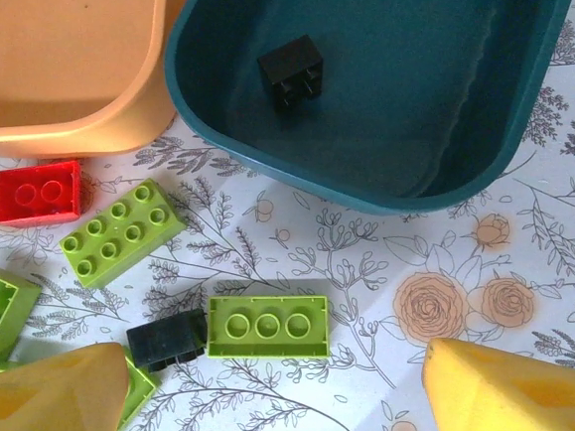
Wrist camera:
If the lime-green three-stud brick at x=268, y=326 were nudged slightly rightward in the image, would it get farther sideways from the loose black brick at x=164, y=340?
Yes
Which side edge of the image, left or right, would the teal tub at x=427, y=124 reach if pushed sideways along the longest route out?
Left
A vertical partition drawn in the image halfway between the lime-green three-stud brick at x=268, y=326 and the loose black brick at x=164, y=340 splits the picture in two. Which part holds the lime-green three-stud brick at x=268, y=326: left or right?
Right
